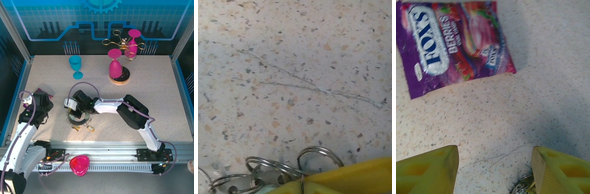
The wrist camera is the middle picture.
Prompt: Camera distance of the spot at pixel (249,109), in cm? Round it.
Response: 13 centimeters

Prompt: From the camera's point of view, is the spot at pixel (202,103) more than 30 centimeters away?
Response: no

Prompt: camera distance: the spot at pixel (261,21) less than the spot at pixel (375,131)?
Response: no

